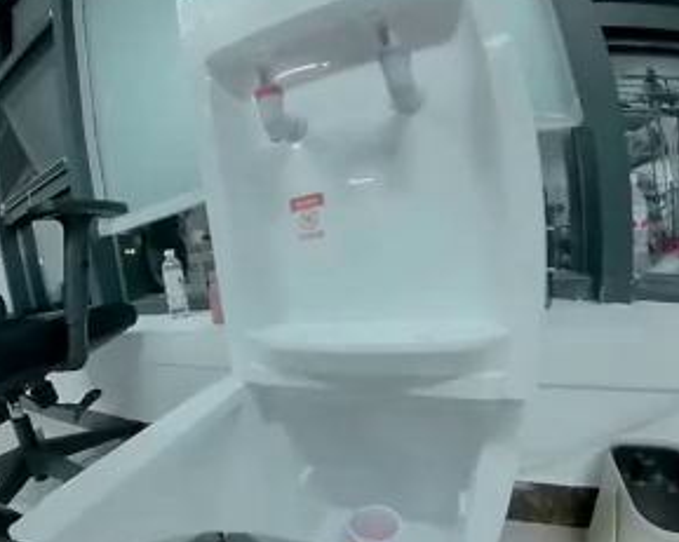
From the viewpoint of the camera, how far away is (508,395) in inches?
10.95

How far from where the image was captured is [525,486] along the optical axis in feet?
1.88

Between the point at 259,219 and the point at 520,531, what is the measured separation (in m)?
0.70

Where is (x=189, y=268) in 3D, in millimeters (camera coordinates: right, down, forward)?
(-576, -25, 1306)

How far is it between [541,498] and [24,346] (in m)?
0.99

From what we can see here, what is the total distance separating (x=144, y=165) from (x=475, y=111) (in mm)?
1241

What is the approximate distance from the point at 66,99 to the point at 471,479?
68.56 inches

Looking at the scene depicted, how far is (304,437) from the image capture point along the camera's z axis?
1.386 feet

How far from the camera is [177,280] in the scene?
3.320ft

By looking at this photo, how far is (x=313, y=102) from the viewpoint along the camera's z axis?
1.096ft

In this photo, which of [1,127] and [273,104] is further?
[1,127]

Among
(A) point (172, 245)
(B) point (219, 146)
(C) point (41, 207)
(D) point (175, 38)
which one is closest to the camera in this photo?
(B) point (219, 146)

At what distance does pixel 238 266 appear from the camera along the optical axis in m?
0.34

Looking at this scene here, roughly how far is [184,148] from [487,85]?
1.10 m

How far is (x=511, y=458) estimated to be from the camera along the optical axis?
1.032ft

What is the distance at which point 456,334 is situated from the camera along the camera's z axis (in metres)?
0.29

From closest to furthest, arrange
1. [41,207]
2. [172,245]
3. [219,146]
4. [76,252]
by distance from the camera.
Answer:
1. [219,146]
2. [41,207]
3. [76,252]
4. [172,245]

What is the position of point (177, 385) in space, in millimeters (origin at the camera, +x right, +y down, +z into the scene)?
(-406, 287, 798)

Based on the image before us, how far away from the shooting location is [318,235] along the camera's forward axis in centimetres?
34.4

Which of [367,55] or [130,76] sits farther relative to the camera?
[130,76]

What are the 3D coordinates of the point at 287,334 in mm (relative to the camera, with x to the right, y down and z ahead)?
(-48, 60, 333)

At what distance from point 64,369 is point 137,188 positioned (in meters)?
0.90

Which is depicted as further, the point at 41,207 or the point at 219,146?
the point at 41,207
